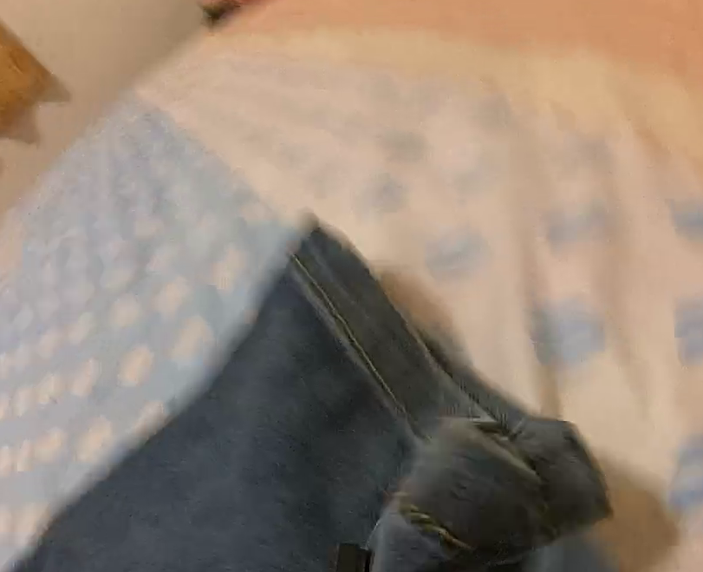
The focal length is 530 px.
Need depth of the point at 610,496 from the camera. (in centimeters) Approximately 13.5 centimeters.
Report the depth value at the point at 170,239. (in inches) Looks like 17.1 inches.
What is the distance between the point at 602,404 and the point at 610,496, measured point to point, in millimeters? About 32 millimeters, straight-line.
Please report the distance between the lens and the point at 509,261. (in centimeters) It's roughly 21.6 centimeters from the lens.
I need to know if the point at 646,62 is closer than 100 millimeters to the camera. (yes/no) no
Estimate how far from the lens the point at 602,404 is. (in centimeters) Approximately 15.5 centimeters.
